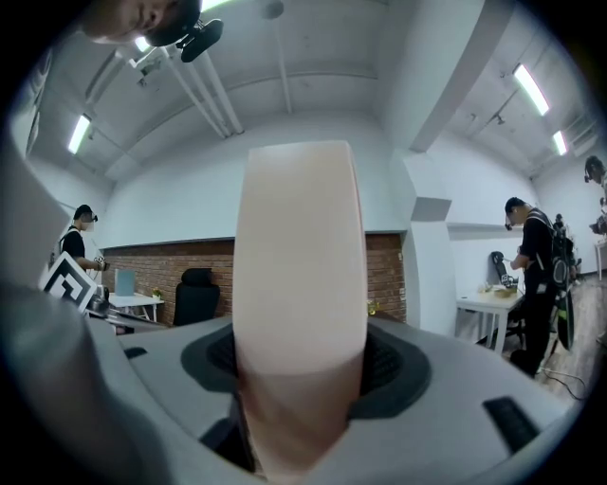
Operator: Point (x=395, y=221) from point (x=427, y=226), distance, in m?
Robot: 0.298 m
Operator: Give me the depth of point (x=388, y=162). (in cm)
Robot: 123.2 cm
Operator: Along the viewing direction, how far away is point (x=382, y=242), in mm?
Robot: 1199 mm
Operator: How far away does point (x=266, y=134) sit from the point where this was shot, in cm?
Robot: 142.4 cm
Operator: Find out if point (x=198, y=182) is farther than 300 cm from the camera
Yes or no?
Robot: no
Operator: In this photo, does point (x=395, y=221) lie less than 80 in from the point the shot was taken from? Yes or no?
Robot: yes
